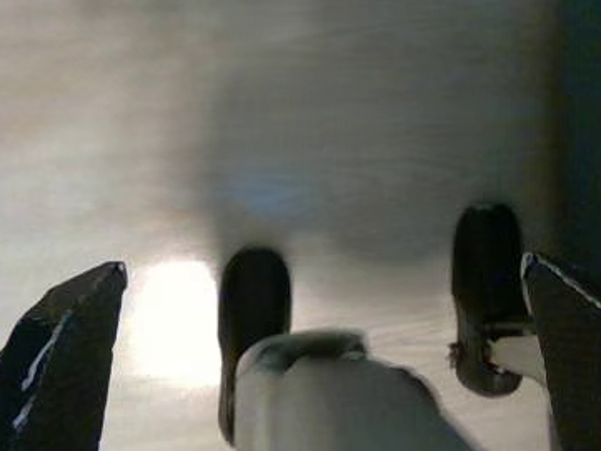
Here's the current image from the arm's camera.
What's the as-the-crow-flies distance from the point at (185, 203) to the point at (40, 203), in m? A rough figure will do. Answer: 0.13
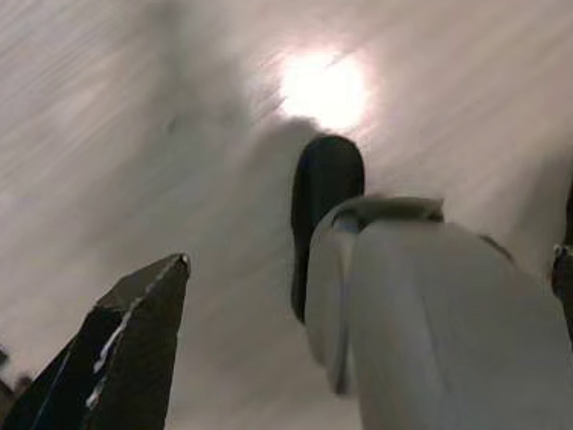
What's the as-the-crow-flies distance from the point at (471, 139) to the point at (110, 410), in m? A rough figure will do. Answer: 0.58
